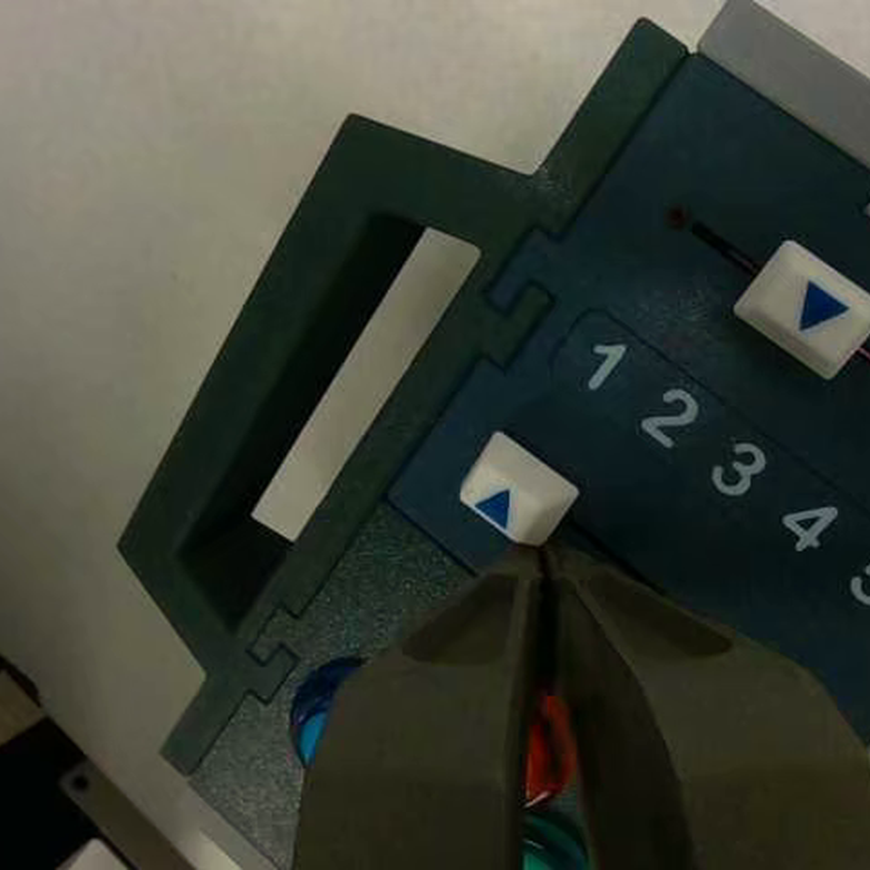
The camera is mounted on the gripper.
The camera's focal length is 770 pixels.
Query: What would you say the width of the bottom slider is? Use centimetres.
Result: 1.9 centimetres
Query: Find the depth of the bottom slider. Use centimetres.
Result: 13.9 centimetres
